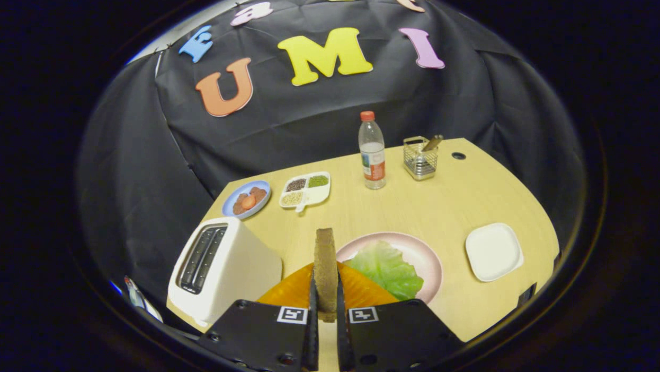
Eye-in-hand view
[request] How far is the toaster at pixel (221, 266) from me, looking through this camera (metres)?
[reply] 0.159 m
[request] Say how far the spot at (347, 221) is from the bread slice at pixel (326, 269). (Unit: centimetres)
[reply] 29.7 cm
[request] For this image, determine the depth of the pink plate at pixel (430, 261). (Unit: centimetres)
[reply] 23.3 cm
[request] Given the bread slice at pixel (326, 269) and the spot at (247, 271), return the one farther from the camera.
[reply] The spot at (247, 271)
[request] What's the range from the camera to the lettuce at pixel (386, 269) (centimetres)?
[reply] 22.1 cm
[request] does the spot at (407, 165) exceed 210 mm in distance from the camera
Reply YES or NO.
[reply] YES
